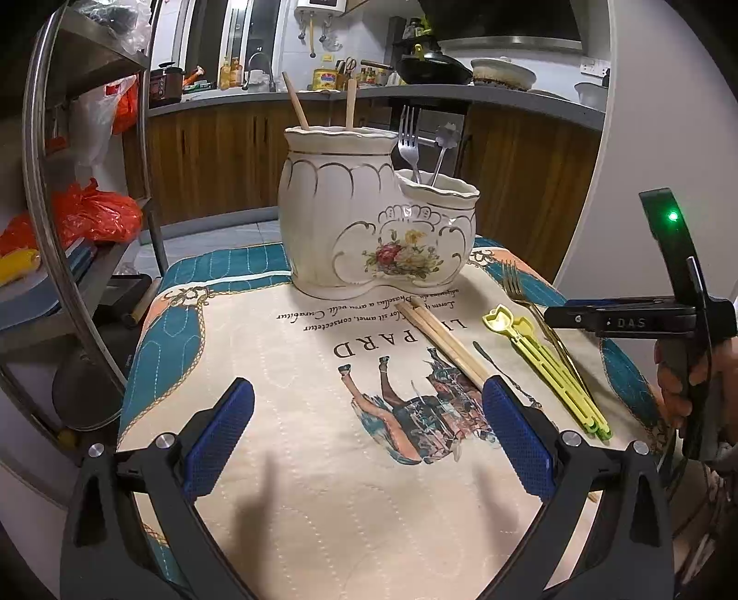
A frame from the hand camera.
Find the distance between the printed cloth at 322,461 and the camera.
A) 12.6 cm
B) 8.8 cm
A

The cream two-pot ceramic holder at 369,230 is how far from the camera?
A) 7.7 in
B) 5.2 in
A

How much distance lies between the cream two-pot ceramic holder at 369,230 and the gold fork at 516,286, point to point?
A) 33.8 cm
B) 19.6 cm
B

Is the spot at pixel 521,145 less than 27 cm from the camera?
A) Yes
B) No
B

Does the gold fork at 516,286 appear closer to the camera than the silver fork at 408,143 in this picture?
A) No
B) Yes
A

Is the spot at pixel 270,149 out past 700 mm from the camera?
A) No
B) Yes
B

